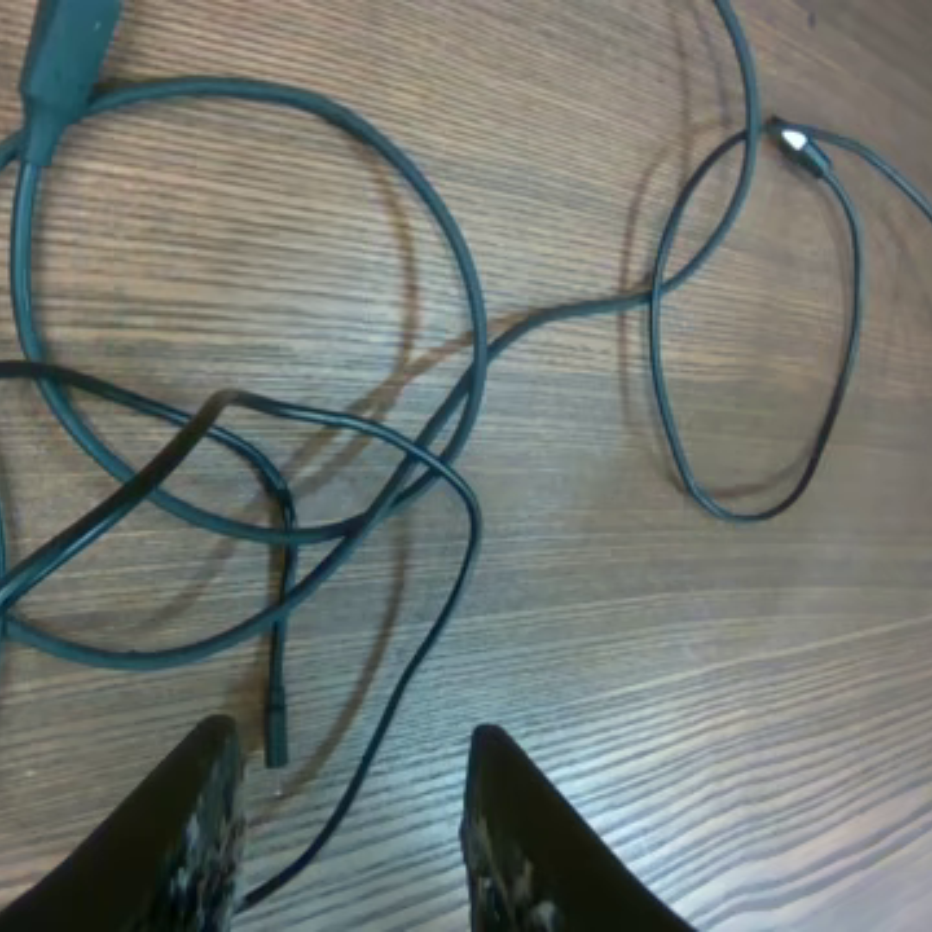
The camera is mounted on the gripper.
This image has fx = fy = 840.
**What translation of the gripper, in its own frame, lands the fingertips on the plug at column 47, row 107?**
6 cm left / 6 cm up / 11 cm forward

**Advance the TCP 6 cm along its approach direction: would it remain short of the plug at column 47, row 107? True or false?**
True

